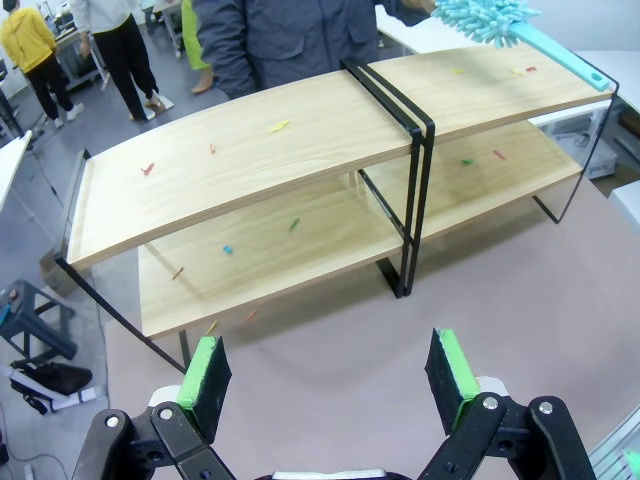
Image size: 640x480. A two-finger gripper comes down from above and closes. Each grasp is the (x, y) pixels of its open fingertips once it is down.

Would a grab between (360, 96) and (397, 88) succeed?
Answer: Yes

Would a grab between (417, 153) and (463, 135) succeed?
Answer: No

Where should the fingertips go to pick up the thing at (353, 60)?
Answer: [[364, 107], [406, 93]]

